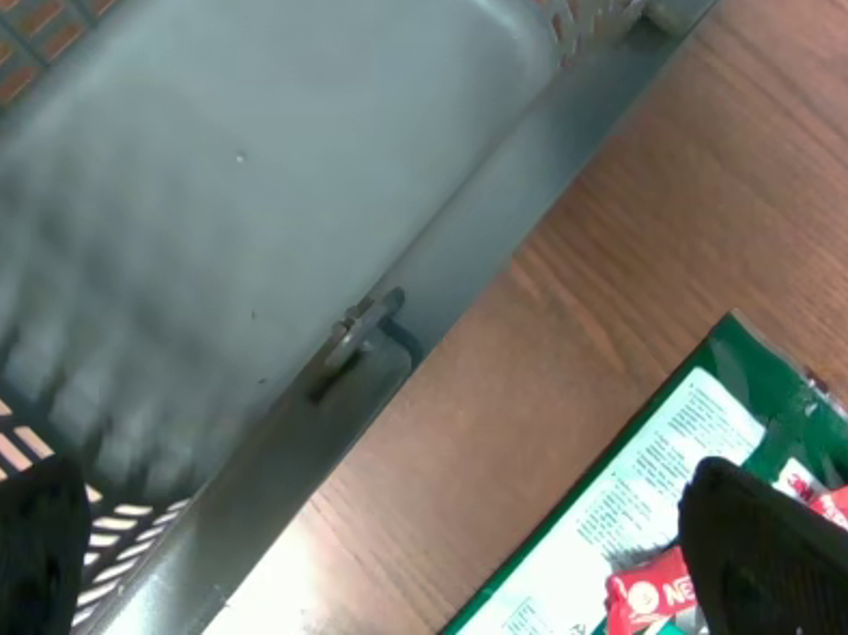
In the frame, is the green packet at [651, 478] left or right of the gripper jaws? Answer: right
hey, in this photo is the green packet at [651, 478] on the left or right side of the empty basket at [224, 140]? Answer: right
Is the empty basket at [224, 140] located up or down from the green packet at [651, 478], as seen in the picture? Answer: up
